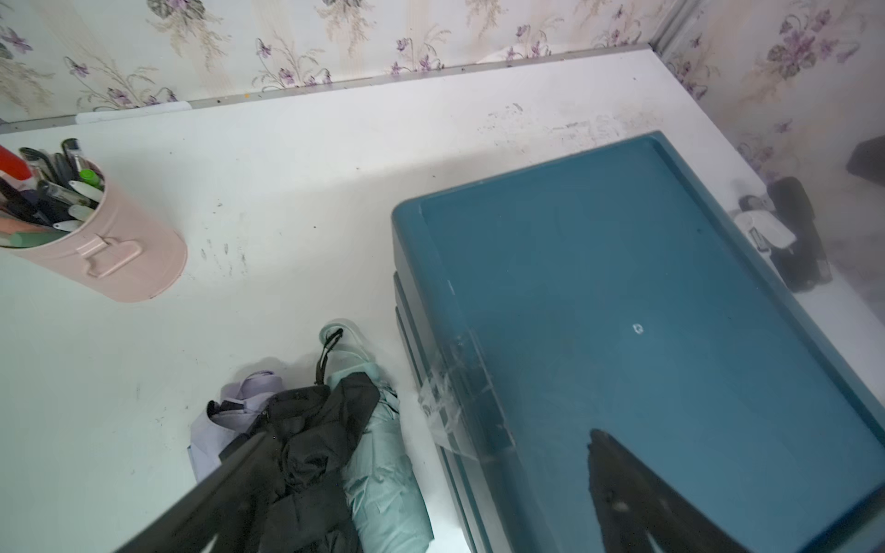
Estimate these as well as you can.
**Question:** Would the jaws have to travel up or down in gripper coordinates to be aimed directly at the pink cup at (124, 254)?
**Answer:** down

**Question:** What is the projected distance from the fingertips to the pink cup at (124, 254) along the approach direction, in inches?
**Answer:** 8.3 in

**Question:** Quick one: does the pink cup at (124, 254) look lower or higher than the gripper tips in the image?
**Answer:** higher

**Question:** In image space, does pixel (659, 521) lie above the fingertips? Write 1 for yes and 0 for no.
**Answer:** 0

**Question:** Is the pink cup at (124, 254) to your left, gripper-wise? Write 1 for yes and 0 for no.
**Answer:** 1

